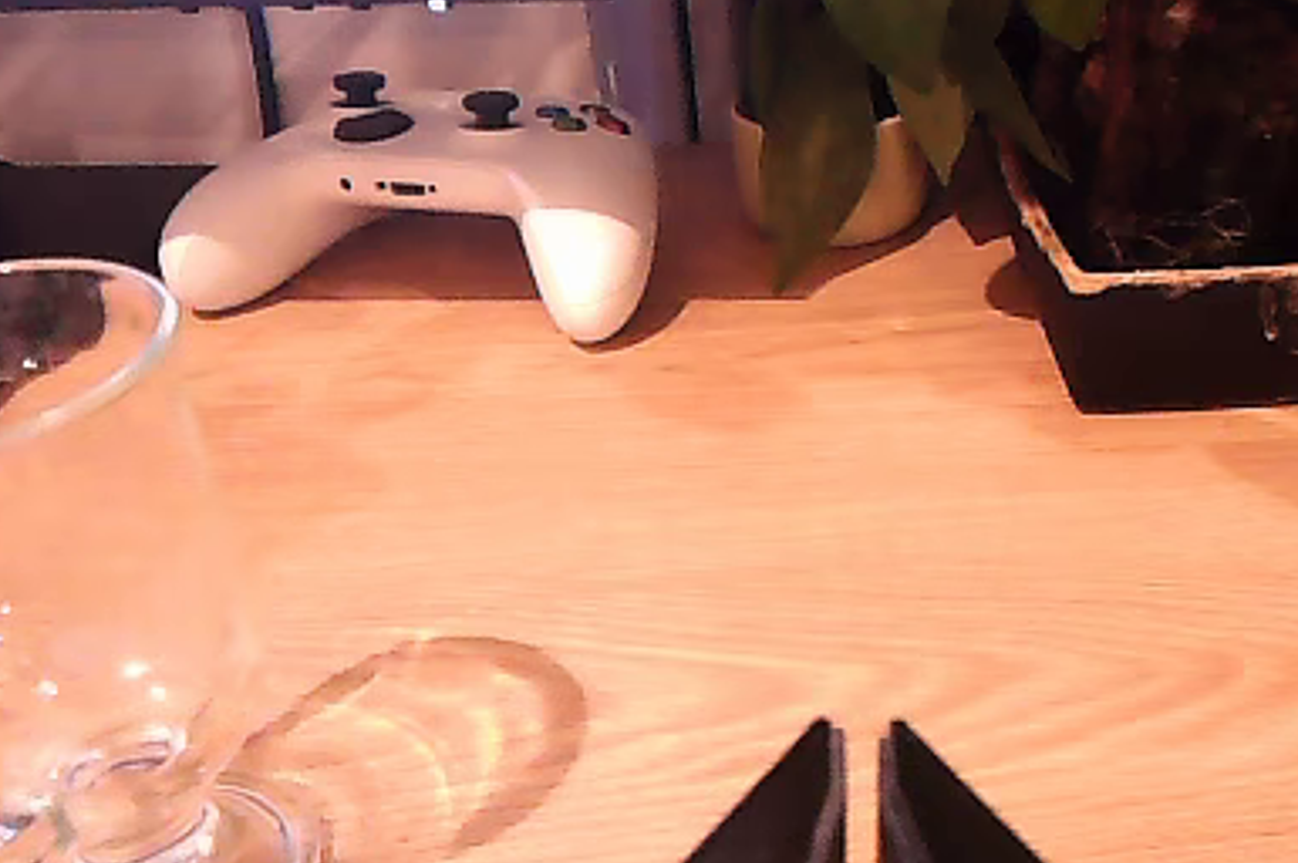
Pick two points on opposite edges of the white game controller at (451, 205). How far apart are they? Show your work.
Real span ≈ 15.2 cm
Edge pixels: (199, 183), (656, 223)
Apparent span = √((656 - 199)² + (223 - 183)²) = 459 px
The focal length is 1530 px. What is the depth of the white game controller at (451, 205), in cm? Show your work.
Distance from the camera = focal length · real span / apparent span = 1530 · 15.2 / 459 = 50.7 cm
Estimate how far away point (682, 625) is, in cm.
34.8
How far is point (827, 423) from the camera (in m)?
0.419
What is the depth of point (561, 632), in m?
0.349
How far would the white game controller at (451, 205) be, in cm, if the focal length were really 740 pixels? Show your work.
Distance from the camera = focal length · real span / apparent span = 740 · 15.2 / 459 = 24.5 cm
